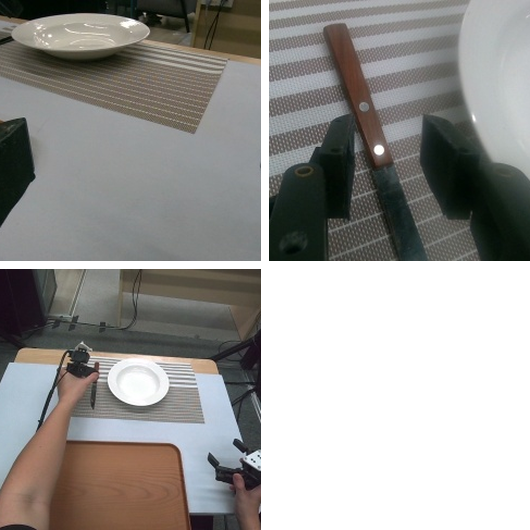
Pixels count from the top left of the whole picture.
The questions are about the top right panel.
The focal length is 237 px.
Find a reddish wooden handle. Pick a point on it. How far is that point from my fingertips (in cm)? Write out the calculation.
Where the fingertips would meet: pixel (385, 134), depth ≈ 11.2 cm
Reddish wooden handle: pixel (355, 91), depth ≈ 14.6 cm
Forward = object depth - fingertip depth = 14.6 - 11.2 = 3.4 cm
Right of the fingertips ≈ -1.6 cm
Down from the fingertips ≈ -2.6 cm
Straight-line distance = √(forward² + right² + down²) = √(3.4² + (-1.6)² + (-2.6)²) = 4.6 cm
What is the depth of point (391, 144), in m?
0.15
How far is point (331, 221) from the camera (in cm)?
13.0
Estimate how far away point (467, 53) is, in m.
0.14
